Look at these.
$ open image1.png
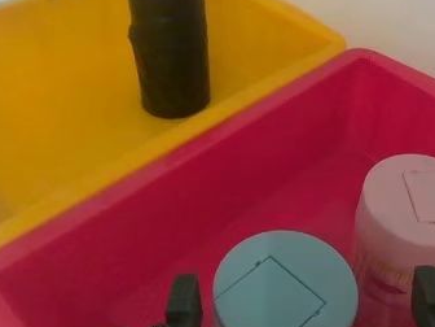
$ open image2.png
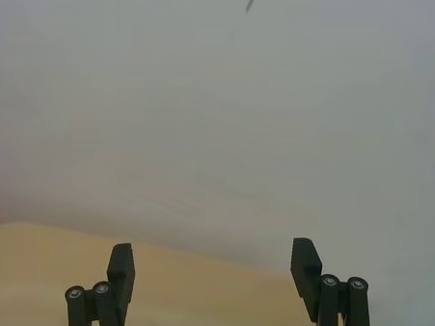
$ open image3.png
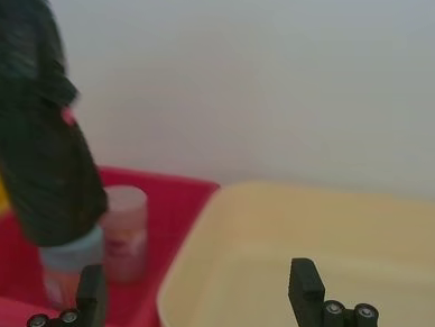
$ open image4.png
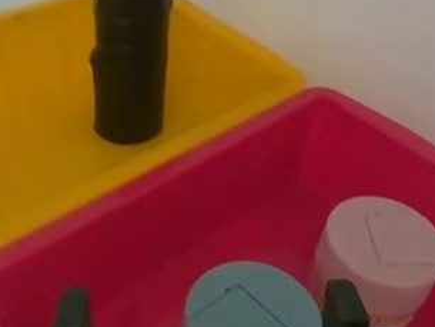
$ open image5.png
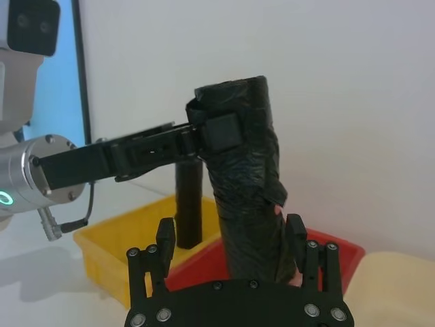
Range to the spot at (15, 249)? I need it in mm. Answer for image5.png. The spot at (15, 249) sits about 480 millimetres away.
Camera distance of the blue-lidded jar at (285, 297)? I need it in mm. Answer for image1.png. The camera is 169 millimetres from the blue-lidded jar at (285, 297).
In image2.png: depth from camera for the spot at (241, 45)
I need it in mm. Somewhere near 338 millimetres.
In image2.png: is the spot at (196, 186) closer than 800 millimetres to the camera Yes.
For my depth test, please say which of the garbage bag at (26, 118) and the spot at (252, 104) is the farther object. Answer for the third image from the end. The spot at (252, 104), it's more distant.
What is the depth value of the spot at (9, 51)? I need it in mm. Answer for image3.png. 195 millimetres, roughly.
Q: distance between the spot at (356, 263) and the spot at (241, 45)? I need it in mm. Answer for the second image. approx 286 millimetres
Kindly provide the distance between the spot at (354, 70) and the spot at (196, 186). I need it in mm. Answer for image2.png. Somewhere around 189 millimetres.
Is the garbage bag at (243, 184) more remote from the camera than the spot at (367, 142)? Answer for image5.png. No.
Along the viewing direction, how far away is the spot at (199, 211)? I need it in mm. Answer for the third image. Around 395 millimetres.
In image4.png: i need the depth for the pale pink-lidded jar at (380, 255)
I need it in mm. Approximately 232 millimetres.
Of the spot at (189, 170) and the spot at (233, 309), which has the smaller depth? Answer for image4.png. The spot at (233, 309) is nearer.
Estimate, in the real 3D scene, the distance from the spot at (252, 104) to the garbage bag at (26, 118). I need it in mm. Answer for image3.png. I get 316 millimetres.
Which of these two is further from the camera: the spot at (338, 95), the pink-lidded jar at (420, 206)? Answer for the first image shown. The more distant is the spot at (338, 95).
